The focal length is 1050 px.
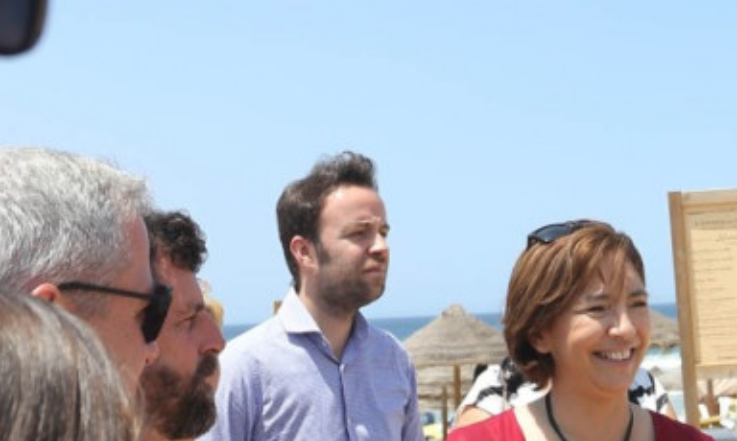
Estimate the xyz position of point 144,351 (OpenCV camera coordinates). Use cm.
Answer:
(-43, 26, 220)

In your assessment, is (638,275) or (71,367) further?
(638,275)

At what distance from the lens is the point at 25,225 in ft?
6.51

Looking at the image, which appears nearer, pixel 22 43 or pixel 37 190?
pixel 22 43

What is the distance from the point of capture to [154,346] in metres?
2.35

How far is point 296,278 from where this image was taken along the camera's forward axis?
464cm

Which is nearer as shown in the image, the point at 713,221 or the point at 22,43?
the point at 22,43

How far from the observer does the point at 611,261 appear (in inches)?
119

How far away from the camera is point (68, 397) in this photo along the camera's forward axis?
3.85 ft

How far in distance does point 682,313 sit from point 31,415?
21.1ft

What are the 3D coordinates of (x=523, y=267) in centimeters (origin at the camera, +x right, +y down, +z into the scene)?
(47, 14, 314)

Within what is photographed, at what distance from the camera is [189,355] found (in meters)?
2.58

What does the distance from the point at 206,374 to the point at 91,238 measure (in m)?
0.70

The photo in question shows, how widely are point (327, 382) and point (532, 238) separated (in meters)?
1.07

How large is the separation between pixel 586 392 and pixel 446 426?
12.7 metres

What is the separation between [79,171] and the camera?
6.90 feet

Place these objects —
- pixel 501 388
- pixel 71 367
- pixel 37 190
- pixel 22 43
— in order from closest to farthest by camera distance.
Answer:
pixel 22 43, pixel 71 367, pixel 37 190, pixel 501 388

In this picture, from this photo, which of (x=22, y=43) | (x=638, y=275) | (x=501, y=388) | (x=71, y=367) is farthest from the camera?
(x=501, y=388)

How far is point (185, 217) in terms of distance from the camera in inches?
113

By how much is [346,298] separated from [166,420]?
1.87 m

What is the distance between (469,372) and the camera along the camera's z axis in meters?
21.7

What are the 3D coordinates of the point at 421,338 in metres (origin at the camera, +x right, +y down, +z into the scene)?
(1.07, 2.27, 20.57)

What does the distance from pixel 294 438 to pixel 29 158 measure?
2.09 meters
